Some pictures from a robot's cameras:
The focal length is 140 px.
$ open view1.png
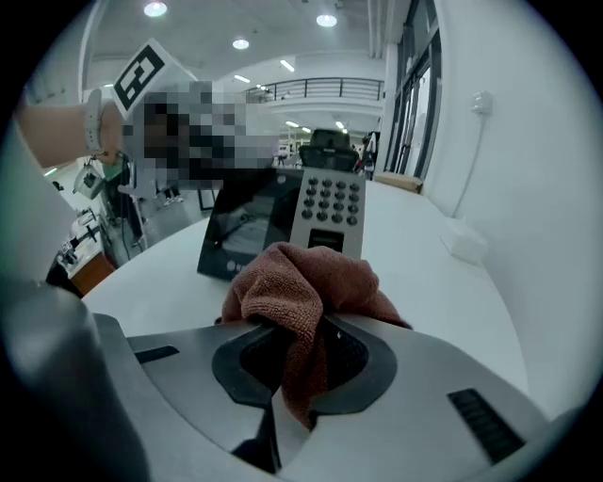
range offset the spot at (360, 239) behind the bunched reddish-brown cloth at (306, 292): 26 millimeters
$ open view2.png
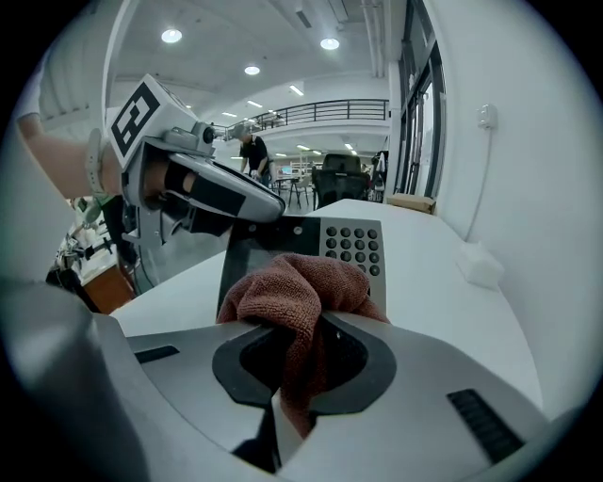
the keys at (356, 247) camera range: 130 millimeters
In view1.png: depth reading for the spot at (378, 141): 3334 millimeters
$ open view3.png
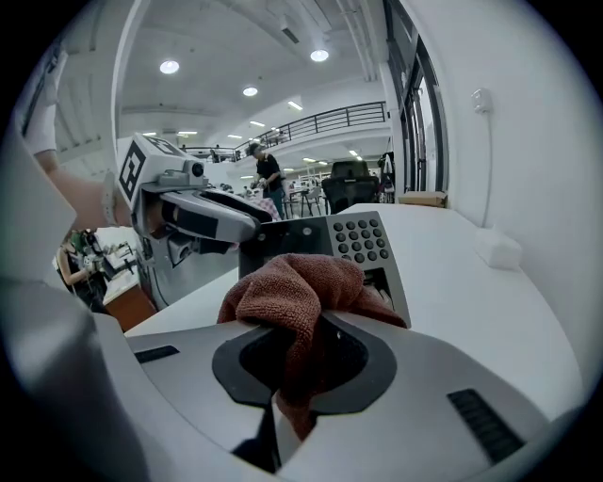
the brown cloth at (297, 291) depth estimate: 90 millimeters
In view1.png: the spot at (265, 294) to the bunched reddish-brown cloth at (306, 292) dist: 27 millimeters
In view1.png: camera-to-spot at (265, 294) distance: 86 millimeters
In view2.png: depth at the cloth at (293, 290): 89 millimeters
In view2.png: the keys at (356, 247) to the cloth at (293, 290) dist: 74 millimeters
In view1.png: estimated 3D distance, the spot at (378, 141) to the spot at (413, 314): 4688 millimeters
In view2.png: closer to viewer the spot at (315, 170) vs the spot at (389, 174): the spot at (315, 170)
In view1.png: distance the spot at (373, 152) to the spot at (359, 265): 4433 millimeters
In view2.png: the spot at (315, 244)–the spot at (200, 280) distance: 206 millimeters
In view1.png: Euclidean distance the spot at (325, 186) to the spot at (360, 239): 59 millimeters
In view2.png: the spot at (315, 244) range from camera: 132 millimeters
